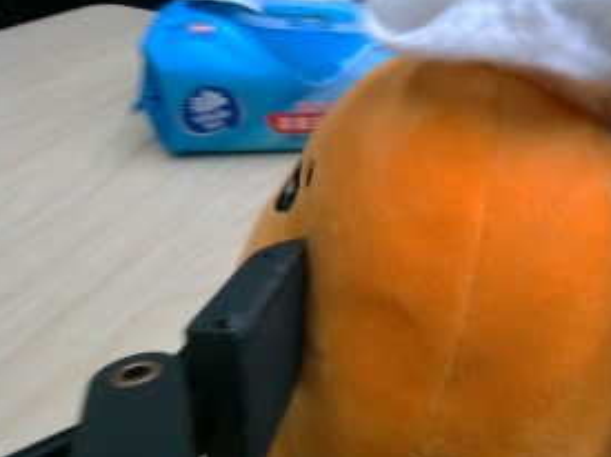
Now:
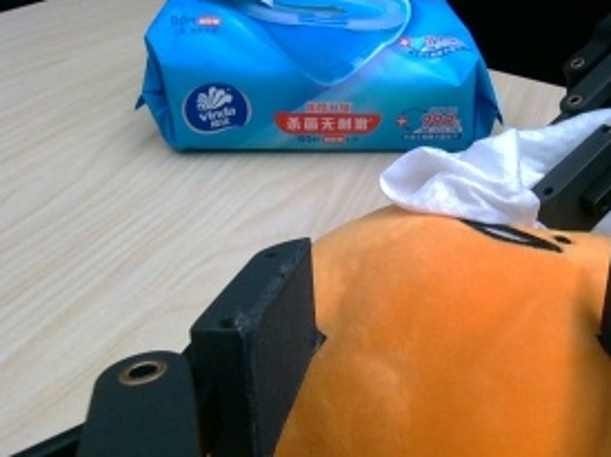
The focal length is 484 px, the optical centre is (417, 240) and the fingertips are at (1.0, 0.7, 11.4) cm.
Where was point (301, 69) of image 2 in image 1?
[290, 71]
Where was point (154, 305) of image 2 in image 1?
[157, 295]
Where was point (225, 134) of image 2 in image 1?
[220, 136]
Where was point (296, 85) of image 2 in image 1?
[287, 86]
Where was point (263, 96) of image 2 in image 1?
[255, 98]
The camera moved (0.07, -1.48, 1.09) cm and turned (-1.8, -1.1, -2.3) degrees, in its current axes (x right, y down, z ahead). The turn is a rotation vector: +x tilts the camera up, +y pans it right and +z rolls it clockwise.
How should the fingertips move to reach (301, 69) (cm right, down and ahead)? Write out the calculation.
Match in image 1: (290, 71)
Lens distortion: small
Corrected for the turn = (290, 71) rotated by (1.8, 1.1, 2.3) degrees = (306, 50)
Parallax in y = 50 - 69 = -19 px
Pixels from centre = 50 - 240 = -190 px
Depth = (focal length × move down - pixels from centre × move ahead) / parallax = (484 × (-1.48) - (-190) × 1.09) / (-19) = (-716.32 - (-207.1)) / (-19) = -509.22 / (-19) = 26.8 cm
Right of the camera = (x - centre x) × depth / focal length = (301 - 417) × 26.8 / 484 = -6.4 cm
Down from the camera = (y - centre y) × depth / focal length = (69 - 240) × 26.8 / 484 = -9.5 cm
Offset = (right, down, depth) - fingertips = (-6.4, -9.5, 26.8) - (1.0, 0.7, 11.4) = (-7.4, -10.2, 15.4) cm
Between the fingers? no
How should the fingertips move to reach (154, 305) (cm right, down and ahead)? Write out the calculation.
Match in image 1: (157, 295)
Lens distortion: small
Corrected for the turn = (157, 295) rotated by (1.8, 1.1, 2.3) degrees = (168, 269)
Parallax in y = 269 - 305 = -36 px
Pixels from centre = 269 - 240 = 29 px
Depth = (focal length × move down - pixels from centre × move ahead) / parallax = (484 × (-1.48) - 29 × 1.09) / (-36) = (-716.32 - 31.61) / (-36) = -747.93 / (-36) = 20.8 cm
Right of the camera = (x - centre x) × depth / focal length = (154 - 417) × 20.8 / 484 = -11.3 cm
Down from the camera = (y - centre y) × depth / focal length = (305 - 240) × 20.8 / 484 = 2.8 cm
Offset = (right, down, depth) - fingertips = (-11.3, 2.8, 20.8) - (1.0, 0.7, 11.4) = (-12.3, 2.1, 9.4) cm
Between the fingers? no
